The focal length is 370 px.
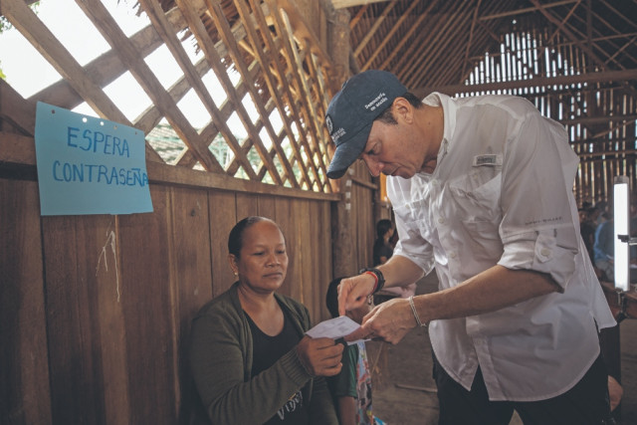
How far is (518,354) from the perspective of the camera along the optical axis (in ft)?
4.03

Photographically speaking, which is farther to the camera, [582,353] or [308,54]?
[308,54]

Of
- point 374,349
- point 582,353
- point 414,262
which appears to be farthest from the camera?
point 374,349

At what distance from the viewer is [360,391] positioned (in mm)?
1807

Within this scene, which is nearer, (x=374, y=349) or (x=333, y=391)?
(x=333, y=391)

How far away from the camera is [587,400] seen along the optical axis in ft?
3.80

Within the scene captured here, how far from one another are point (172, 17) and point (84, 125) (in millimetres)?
735

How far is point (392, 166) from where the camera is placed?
1.19m

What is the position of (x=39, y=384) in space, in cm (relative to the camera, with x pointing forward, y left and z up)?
(83, 63, -39)

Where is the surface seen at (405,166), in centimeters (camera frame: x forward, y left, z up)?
(119, -28, 15)

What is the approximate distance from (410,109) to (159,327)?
42.7 inches

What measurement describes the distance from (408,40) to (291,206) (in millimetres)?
5274

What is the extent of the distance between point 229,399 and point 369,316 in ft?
1.73

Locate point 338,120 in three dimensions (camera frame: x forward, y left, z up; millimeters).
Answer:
(1138, -62, 280)

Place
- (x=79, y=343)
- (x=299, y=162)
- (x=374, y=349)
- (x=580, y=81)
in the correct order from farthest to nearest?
(x=580, y=81), (x=374, y=349), (x=299, y=162), (x=79, y=343)

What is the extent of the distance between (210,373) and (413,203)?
3.17 ft

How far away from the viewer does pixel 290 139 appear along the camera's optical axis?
2670mm

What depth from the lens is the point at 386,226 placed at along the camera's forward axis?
534cm

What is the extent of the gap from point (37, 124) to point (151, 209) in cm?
41

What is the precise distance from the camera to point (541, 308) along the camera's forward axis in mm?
1173

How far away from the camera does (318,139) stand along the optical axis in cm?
332

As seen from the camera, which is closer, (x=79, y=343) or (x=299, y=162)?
(x=79, y=343)

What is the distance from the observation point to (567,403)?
1.16 meters
